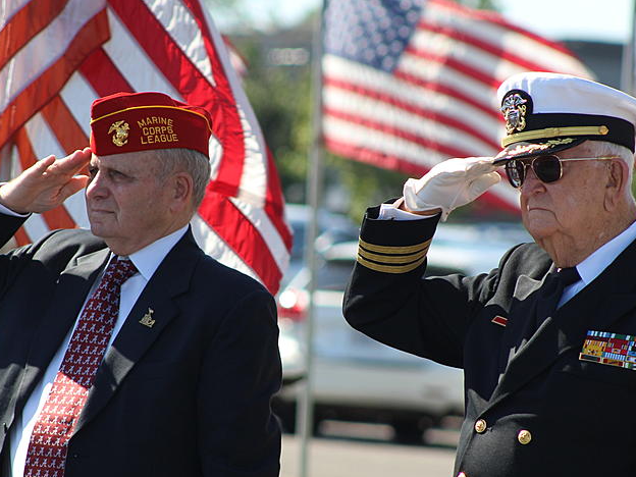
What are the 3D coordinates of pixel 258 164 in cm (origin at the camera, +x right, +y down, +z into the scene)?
(-22, -27, 1065)

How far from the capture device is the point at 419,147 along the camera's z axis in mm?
20546

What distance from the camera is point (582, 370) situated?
250 inches

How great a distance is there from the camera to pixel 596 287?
656 centimetres

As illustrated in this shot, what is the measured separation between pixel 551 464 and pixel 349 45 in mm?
13957

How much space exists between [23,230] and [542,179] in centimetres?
389

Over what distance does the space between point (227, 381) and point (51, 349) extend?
557mm

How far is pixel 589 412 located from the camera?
6277 mm

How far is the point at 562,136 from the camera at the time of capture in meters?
6.61

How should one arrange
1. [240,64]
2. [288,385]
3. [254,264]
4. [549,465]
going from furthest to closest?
[288,385] > [240,64] > [254,264] > [549,465]

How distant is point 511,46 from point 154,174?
47.1 ft

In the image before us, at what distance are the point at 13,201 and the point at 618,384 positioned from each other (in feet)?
6.24

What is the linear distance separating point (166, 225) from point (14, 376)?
53 centimetres

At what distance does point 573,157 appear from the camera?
21.6ft

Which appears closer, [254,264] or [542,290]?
[542,290]

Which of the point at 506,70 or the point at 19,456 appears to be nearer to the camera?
the point at 19,456

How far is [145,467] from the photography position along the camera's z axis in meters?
6.61

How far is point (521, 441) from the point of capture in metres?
6.35

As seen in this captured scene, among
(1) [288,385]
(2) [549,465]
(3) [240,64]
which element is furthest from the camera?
(1) [288,385]

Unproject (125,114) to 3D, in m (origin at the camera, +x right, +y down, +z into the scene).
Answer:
(-0.47, -0.30, 7.10)

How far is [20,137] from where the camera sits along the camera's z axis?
10162 millimetres

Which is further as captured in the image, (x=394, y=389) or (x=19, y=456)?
(x=394, y=389)

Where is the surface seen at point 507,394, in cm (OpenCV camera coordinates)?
(42, 35, 648)
